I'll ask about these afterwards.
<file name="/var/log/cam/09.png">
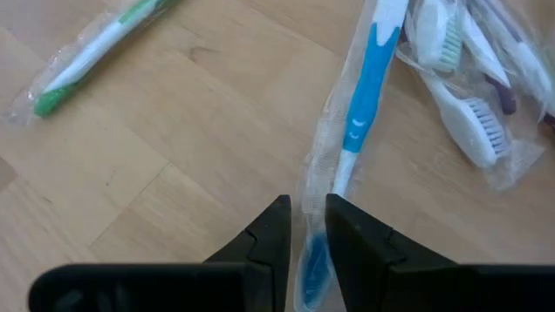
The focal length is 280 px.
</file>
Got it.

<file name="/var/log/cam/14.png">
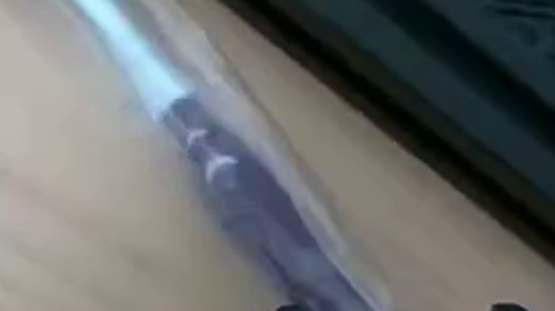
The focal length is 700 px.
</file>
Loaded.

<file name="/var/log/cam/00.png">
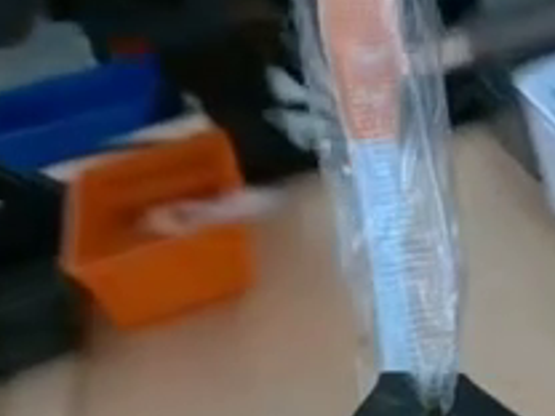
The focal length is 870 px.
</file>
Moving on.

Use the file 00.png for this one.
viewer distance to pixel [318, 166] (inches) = 26.1
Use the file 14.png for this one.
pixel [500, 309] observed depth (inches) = 4.0
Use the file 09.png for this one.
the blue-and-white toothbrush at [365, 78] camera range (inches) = 4.5
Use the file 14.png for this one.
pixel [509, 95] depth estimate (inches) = 4.4
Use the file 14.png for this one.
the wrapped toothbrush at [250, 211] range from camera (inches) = 4.5
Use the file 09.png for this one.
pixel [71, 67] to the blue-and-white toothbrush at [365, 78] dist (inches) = 5.3
